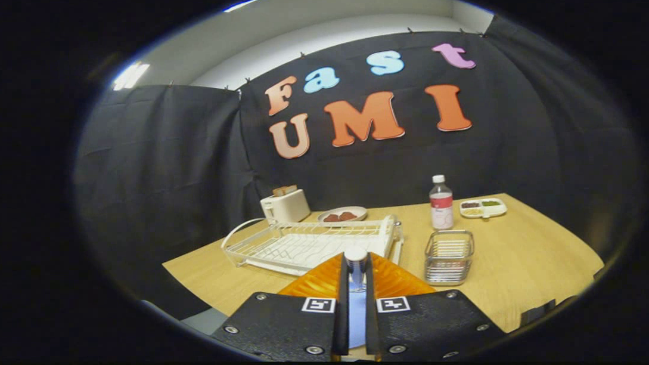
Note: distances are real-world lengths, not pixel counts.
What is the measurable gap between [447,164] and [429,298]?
0.77 meters

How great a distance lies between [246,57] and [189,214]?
149.6 centimetres

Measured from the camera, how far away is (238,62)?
133.1cm

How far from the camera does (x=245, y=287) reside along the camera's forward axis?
347mm

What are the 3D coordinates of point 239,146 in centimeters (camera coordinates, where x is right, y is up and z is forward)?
(-54.3, 26.1, 114.5)

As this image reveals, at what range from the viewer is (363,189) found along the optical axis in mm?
850

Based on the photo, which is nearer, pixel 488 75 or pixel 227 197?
pixel 488 75

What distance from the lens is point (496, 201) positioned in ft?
1.59

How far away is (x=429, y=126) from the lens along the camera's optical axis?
67.5 cm

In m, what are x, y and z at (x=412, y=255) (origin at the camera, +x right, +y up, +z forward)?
(0.197, -0.193, 0.384)

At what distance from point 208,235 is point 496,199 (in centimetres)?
141.3

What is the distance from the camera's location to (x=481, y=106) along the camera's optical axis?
0.55 meters

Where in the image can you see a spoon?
(356, 260)

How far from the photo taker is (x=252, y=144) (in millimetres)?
1142

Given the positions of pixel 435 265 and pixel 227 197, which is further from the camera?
pixel 227 197

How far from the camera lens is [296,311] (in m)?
0.06

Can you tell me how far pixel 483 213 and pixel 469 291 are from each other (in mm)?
362

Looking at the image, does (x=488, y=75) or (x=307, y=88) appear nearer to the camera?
(x=488, y=75)
